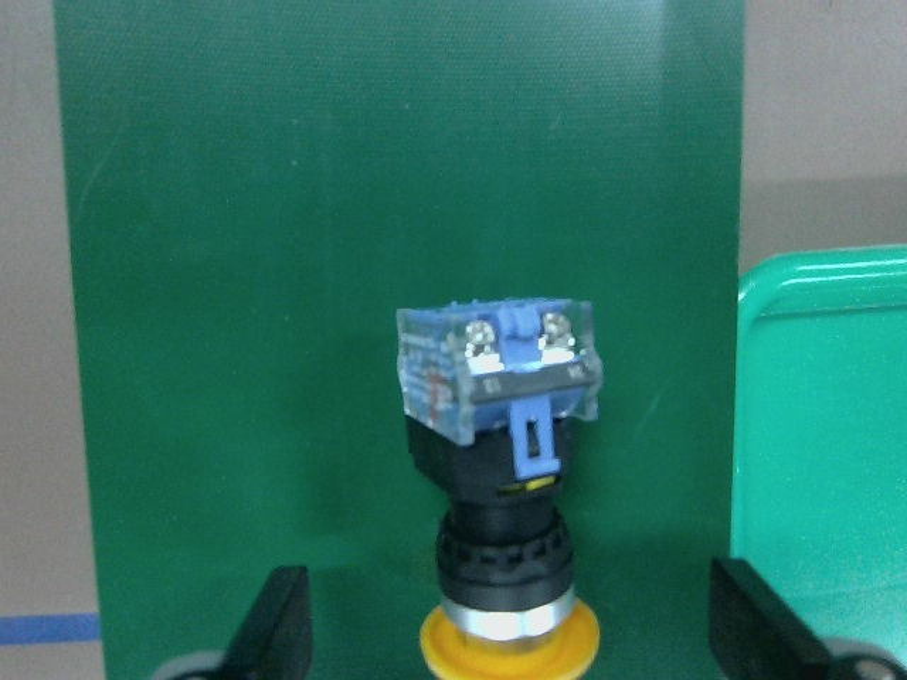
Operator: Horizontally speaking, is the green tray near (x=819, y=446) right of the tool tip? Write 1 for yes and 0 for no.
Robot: 1
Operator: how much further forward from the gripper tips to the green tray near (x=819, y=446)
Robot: around 80 mm
